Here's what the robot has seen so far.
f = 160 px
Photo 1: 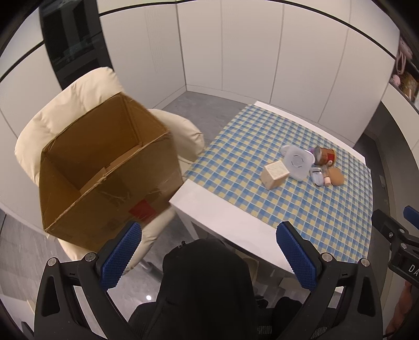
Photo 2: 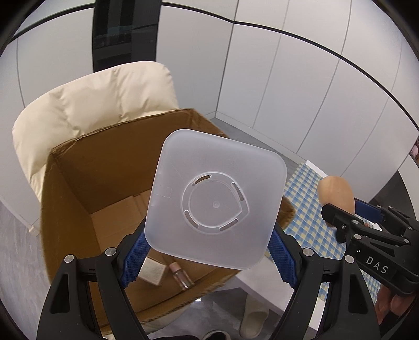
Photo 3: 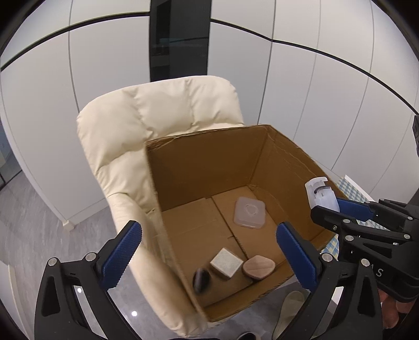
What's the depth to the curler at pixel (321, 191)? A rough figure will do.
Approximately 0.14 m.
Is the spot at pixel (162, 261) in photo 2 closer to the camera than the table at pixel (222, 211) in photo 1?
Yes.
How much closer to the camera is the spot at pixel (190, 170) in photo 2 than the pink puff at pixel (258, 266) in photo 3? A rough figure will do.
0.21 m.
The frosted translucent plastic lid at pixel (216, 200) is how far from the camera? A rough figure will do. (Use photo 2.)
Approximately 0.09 m.
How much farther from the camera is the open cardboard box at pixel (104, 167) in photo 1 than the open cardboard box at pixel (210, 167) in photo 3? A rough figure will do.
0.08 m.
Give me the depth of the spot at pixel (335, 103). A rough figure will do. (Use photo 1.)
Approximately 0.86 m.
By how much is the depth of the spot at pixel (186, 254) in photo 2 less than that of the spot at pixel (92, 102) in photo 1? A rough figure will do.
0.34 m.
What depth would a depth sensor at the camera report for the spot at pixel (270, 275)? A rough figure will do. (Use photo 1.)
Approximately 0.62 m.
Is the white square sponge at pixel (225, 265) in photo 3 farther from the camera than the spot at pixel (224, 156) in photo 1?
No.
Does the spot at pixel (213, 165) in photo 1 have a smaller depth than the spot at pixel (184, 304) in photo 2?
No.
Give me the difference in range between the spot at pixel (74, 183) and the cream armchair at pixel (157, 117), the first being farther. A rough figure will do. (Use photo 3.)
Approximately 0.24 m.
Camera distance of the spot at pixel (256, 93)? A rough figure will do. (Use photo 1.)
Approximately 1.22 m.
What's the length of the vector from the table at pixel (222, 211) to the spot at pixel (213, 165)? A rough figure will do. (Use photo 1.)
Approximately 0.13 m.
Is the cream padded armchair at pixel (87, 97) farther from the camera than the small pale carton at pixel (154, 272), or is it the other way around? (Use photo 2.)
The cream padded armchair.
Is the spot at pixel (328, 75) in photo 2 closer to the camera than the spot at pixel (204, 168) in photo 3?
No.
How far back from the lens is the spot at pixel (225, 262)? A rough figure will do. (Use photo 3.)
Approximately 0.28 m.
